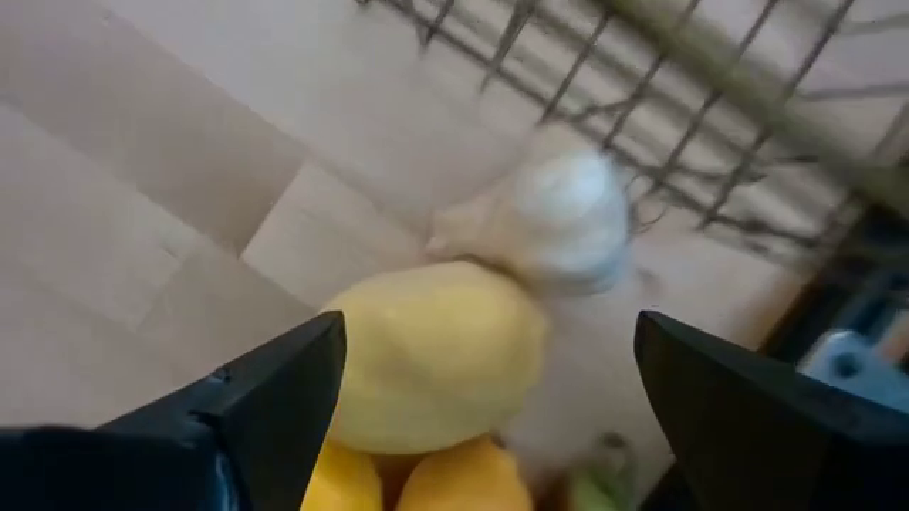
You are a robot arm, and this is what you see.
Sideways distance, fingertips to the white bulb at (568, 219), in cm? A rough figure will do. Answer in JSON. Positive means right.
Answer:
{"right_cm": 2}
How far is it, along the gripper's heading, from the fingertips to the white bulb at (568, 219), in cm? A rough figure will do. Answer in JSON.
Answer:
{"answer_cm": 3}
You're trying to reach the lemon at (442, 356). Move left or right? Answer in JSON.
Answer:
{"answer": "left"}
